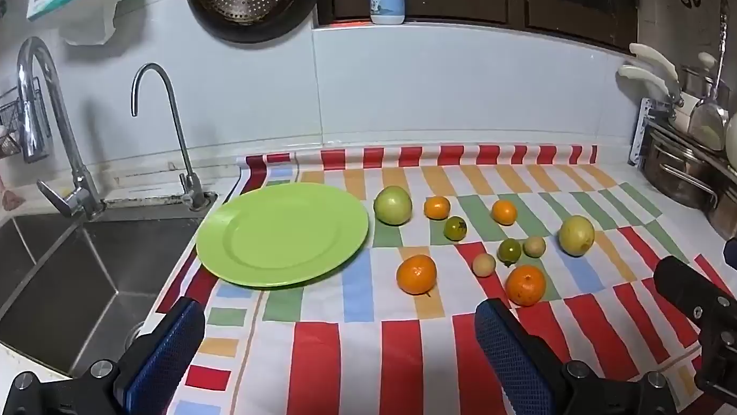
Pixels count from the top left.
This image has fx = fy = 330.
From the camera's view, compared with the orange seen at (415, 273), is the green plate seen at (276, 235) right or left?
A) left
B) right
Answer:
A
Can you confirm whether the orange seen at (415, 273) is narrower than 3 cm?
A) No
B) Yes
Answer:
A
